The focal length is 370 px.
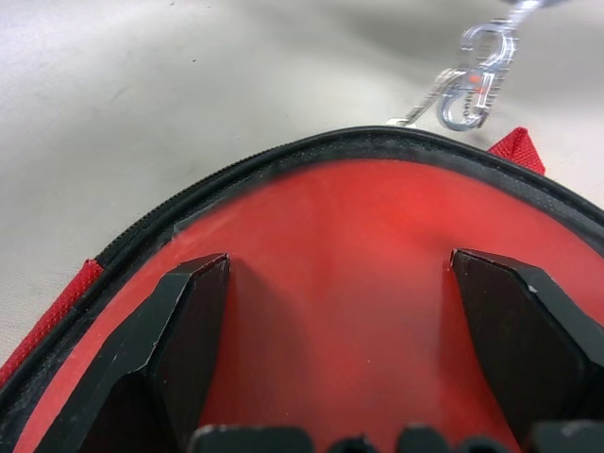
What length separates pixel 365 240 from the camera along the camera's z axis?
10.8 centimetres

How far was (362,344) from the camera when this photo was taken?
0.09 meters

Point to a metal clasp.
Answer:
(470,83)

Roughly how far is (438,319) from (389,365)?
0.02m

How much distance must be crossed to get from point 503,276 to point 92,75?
0.18 meters

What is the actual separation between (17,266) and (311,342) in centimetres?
9.8

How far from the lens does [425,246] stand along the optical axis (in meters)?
0.11

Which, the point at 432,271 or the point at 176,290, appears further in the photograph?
the point at 432,271

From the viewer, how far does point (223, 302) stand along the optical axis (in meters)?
0.10

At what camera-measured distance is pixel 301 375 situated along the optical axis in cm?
8.9

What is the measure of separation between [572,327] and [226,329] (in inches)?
2.86

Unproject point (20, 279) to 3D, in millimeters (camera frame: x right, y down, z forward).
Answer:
(-87, 17, 115)

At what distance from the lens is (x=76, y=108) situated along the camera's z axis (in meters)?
0.16

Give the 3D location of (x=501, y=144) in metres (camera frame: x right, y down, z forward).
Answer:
(0.079, -0.031, 0.141)

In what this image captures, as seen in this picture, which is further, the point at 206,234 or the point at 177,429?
the point at 206,234

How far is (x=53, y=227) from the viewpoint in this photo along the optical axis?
0.13 metres

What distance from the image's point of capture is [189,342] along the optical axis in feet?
0.23
